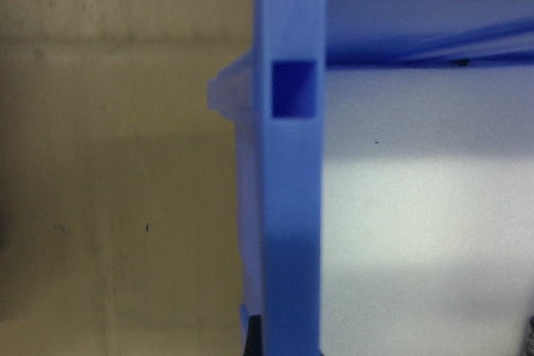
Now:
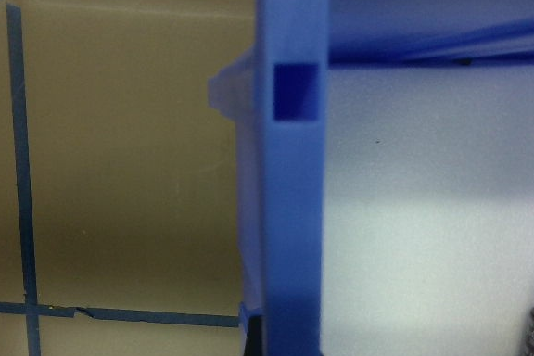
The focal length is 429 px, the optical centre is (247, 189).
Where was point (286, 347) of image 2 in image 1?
moved
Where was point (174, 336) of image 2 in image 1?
out of view
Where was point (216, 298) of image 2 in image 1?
out of view
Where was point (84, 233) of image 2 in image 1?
out of view
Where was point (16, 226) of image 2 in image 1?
out of view
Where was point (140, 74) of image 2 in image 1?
out of view
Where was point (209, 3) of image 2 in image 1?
out of view
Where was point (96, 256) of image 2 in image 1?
out of view
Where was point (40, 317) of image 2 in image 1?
out of view
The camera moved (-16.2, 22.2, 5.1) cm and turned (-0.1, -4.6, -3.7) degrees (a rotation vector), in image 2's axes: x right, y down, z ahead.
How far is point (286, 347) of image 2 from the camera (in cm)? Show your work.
Match in image 1: it moved, so can't triangulate
Estimated depth ~ 9.8 cm
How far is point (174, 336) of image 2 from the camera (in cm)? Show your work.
Match in image 1: out of view, so can't triangulate
Estimated depth ~ 34.7 cm
